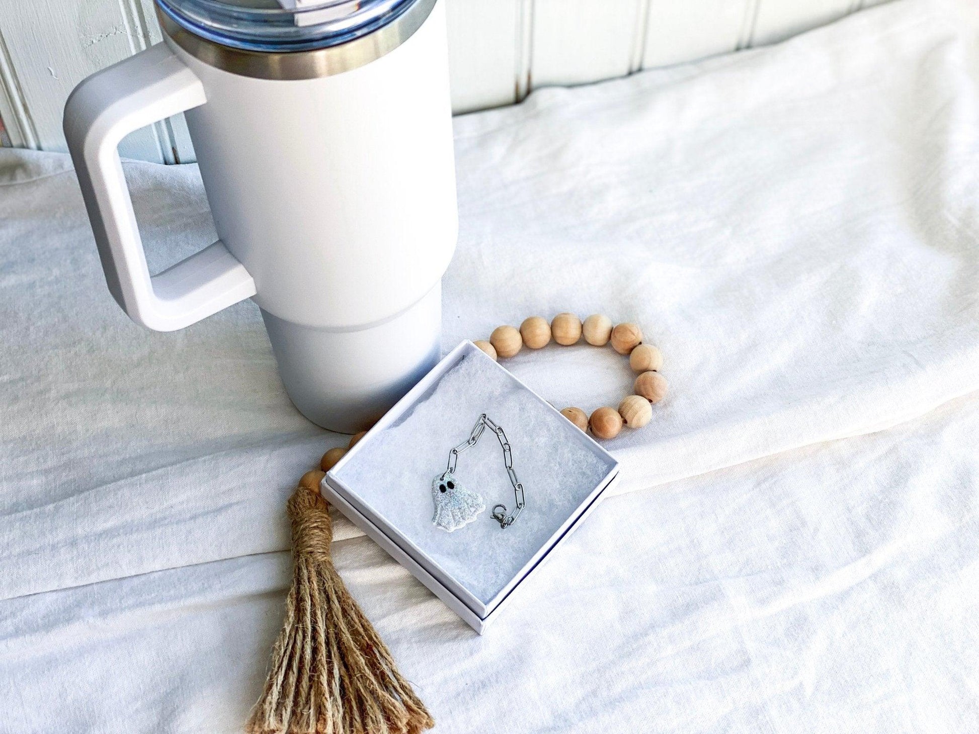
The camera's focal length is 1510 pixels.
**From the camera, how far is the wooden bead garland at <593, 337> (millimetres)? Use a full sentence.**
The depth of the wooden bead garland at <593, 337> is 742 mm.

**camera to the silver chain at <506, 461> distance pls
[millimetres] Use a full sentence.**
The distance from the camera to the silver chain at <506, 461> is 675 mm.

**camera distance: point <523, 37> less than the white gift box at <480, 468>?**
No

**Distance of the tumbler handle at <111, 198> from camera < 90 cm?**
Yes

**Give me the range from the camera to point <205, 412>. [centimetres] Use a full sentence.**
Relative to the camera, point <205, 412> sits at a depth of 71.7 cm.

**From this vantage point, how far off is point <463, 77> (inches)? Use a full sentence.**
Looking through the camera, point <463, 77> is about 32.6 in away.

